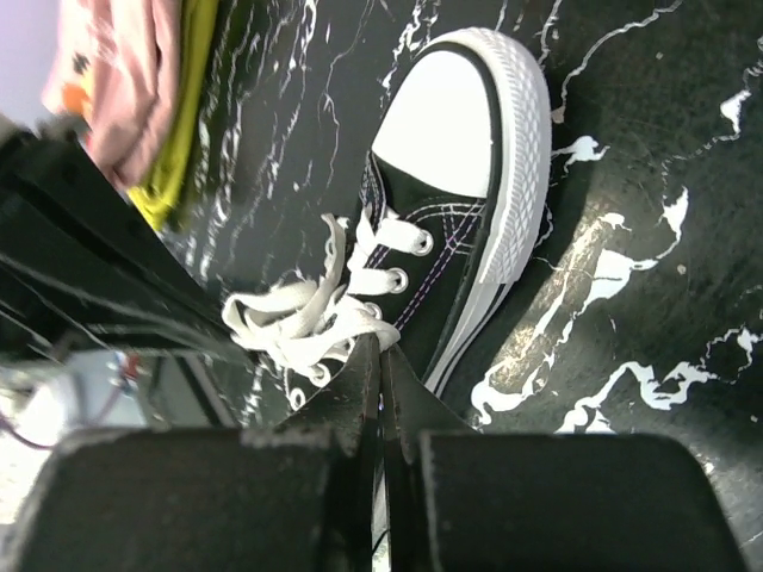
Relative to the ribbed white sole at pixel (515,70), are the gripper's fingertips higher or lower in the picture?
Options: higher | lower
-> lower
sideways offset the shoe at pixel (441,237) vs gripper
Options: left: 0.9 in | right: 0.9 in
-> right: 0.9 in
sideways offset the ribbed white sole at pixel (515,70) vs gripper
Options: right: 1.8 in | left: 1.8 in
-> right: 1.8 in
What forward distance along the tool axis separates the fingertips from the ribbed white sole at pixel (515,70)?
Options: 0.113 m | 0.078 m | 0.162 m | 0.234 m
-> 0.078 m
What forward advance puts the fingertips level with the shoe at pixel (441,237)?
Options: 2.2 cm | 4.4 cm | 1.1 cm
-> 4.4 cm
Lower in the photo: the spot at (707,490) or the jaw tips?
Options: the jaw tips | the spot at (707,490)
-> the spot at (707,490)
